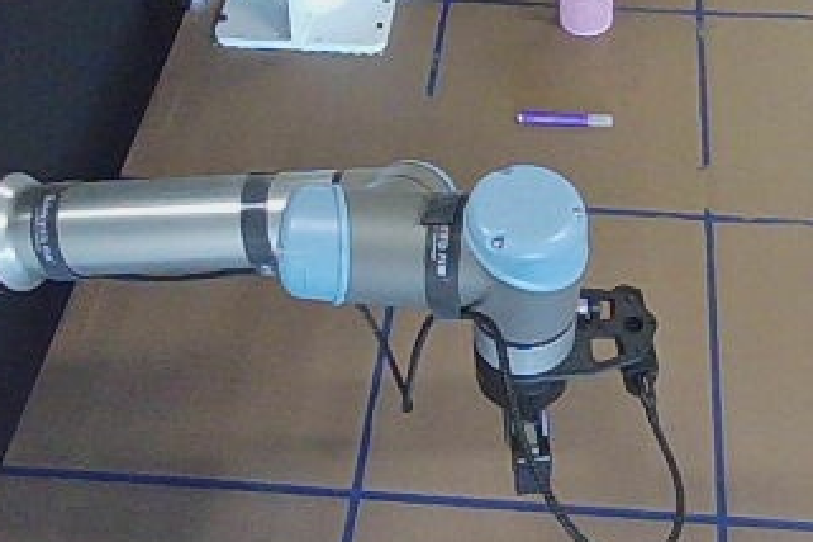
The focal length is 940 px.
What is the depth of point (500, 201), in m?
0.567
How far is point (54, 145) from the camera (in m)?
1.277
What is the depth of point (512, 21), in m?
1.449
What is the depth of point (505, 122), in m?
1.335
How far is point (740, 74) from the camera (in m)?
1.391
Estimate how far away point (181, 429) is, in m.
1.064
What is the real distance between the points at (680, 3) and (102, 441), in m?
1.027
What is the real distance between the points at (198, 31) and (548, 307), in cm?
105.1
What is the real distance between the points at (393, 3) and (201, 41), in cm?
29.7
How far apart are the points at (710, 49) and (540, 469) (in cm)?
87.6
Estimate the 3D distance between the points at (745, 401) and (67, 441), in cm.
77.6
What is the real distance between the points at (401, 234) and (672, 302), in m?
0.642
